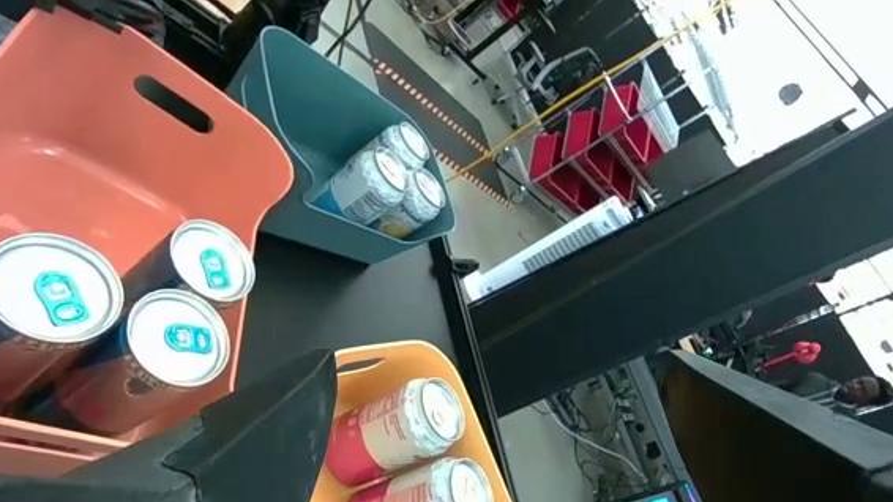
If my eyes are on the silver-topped soda can at (37, 303) and I'm where the camera is, should I glance left or right to spot the white can at (401, 430)? right
If you cropped rows off the top of the photo one at a time, which of the white can at (401, 430) or the silver-topped soda can at (37, 303) would disappear first? the silver-topped soda can
Moving straight from the camera at a steady speed, which of the white can at (401, 430) or the silver-topped soda can at (37, 303) would be reached later? the white can
If a sheet slid horizontally across the camera's lens and covered the white can at (401, 430) before the silver-topped soda can at (37, 303), which side did it come in from, left or right? right
Would `dist(the silver-topped soda can at (37, 303)) > dist(the white can at (401, 430))` evaluate to true, with dist measured from the camera? no
